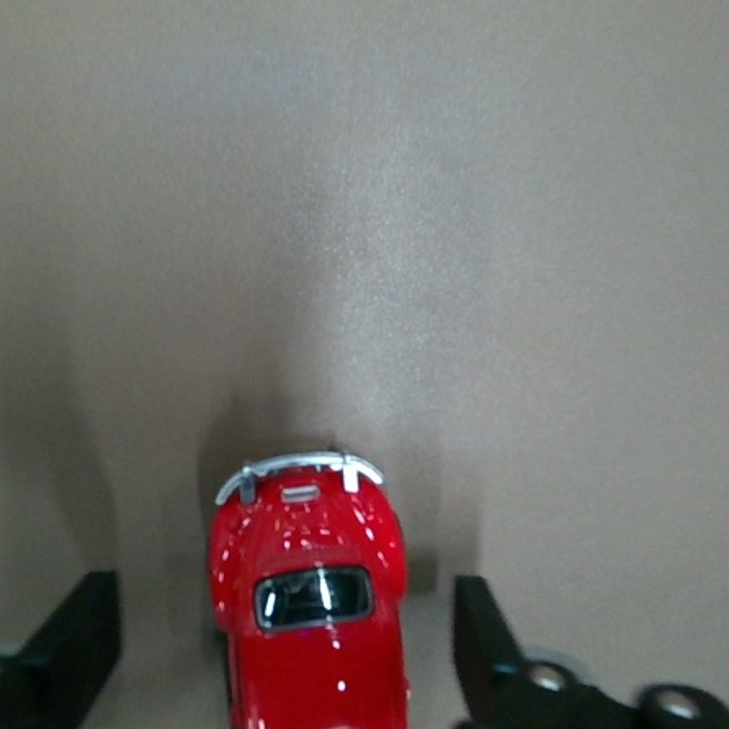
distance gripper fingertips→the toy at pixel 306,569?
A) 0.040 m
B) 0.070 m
A
